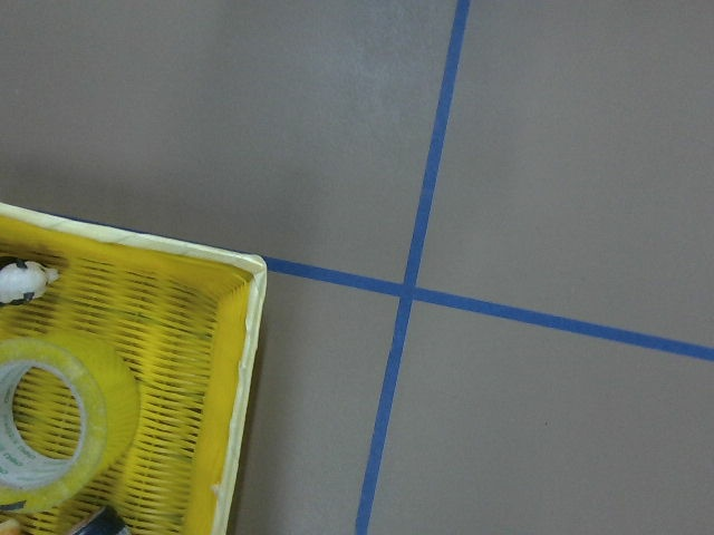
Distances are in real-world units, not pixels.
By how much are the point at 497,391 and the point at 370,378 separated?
9.9cm

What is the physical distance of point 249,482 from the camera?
38.8 cm

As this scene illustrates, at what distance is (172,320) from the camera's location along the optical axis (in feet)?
1.264

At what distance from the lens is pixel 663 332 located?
40.7cm

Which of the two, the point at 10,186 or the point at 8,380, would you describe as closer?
the point at 8,380

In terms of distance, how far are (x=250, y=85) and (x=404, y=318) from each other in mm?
219

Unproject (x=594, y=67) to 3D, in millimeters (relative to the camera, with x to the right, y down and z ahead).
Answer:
(191, -160, 414)

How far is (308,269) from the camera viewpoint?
0.399m

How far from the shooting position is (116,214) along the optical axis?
0.397 meters

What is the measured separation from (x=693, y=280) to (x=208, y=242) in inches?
15.13

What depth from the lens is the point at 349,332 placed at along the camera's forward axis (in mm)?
398

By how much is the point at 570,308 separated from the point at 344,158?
8.41 inches

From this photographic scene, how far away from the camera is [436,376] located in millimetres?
399

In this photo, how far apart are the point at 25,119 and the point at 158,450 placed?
27.4cm

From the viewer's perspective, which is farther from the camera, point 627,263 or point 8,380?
point 627,263

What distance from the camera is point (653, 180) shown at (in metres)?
0.412

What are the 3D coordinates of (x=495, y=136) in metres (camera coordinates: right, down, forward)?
(0.110, -0.103, 0.409)

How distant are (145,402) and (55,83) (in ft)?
0.845

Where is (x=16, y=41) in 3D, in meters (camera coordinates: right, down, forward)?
(-0.267, -0.176, 0.401)

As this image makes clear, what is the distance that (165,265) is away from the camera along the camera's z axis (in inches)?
13.89
